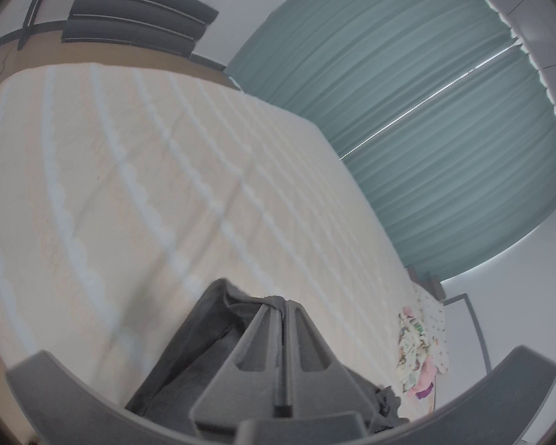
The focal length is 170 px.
What is the distance between the camera and point (177,108)? 23.3 centimeters.
Tell me how far it is between point (390,289) and point (269,281). 65.0 centimeters.
Judge whether point (179,200) lies more than 12 centimeters away from the camera. Yes or no? Yes.
what's the real distance point (183,162) to point (189,312) 18.1 centimeters.
Say which is nearer to the lens: point (162,102) or point (390,289). Point (162,102).
What is the direct line distance between point (162,102) and point (177,108)? 2.8 centimeters.
For this image, is the camera closer to point (269,281) or not, when compared with point (189,312)? Yes or no? No.
How far away from the viewer does point (183,162) sit? 20.5 centimeters.
